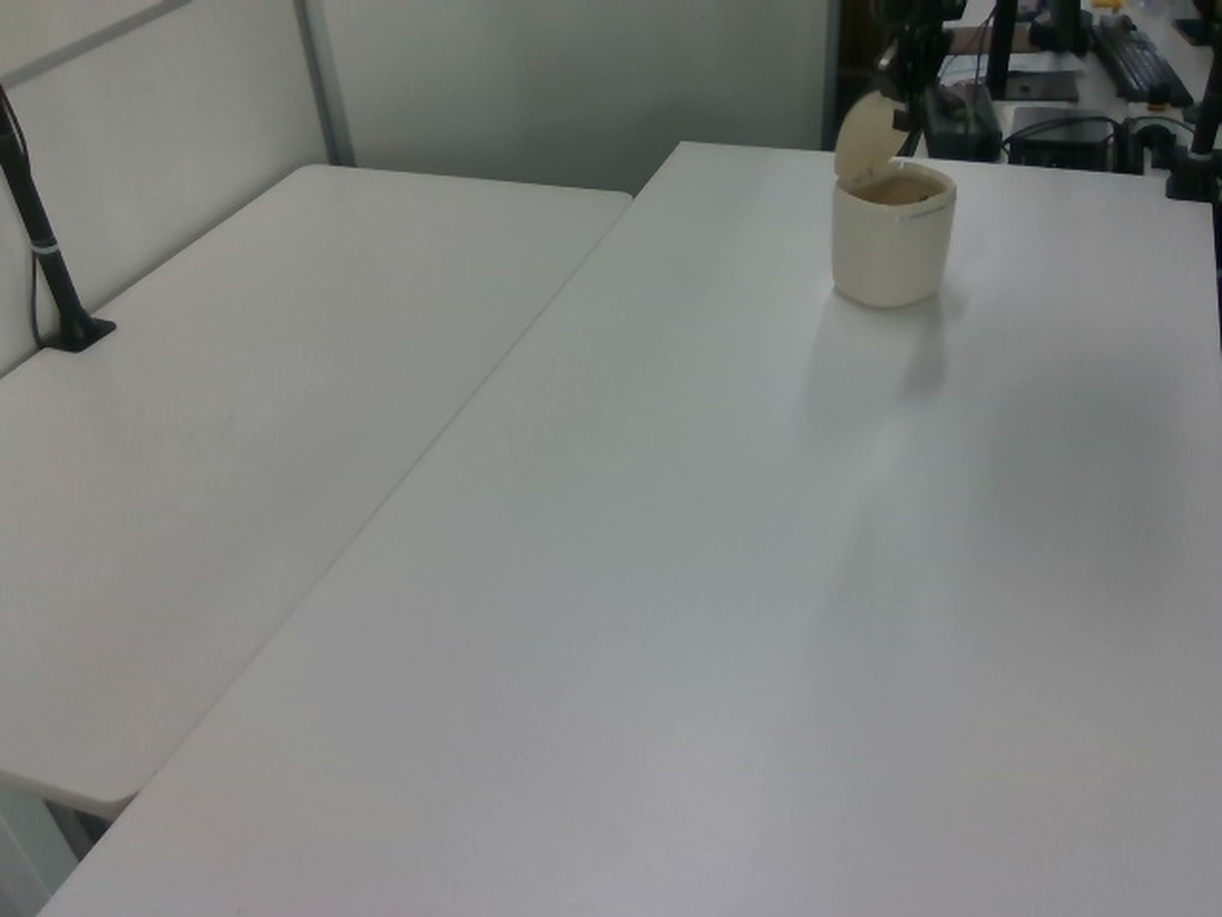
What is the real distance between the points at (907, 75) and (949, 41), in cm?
6.9
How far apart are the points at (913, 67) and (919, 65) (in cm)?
0.7
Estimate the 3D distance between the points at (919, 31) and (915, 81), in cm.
5.2
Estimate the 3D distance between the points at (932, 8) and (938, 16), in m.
0.011
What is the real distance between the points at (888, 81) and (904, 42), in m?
0.041
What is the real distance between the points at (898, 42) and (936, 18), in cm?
4.3
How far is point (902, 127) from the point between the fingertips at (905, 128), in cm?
1.4
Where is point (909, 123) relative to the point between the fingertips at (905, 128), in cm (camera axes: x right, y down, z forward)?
0.0, -0.2, -1.4
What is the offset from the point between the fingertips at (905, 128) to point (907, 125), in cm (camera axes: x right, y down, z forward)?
-0.2, 0.0, -1.5
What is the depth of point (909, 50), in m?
1.190
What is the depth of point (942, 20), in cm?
116.6
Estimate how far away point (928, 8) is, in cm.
115.5
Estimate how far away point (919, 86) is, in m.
1.235
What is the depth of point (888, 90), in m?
1.230
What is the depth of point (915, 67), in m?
1.211
